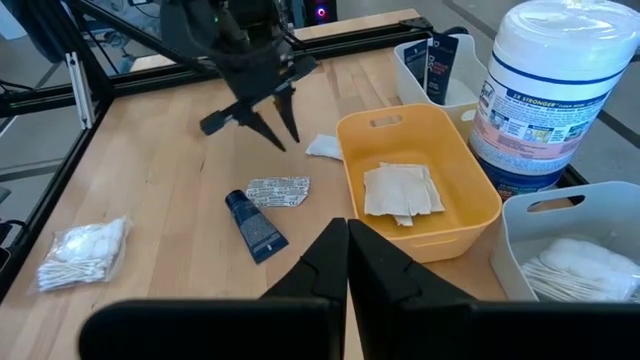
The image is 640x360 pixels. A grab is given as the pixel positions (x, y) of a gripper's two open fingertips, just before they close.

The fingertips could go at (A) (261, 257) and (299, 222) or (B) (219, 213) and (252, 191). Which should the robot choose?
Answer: B

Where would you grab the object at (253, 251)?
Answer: [[232, 237], [269, 211]]

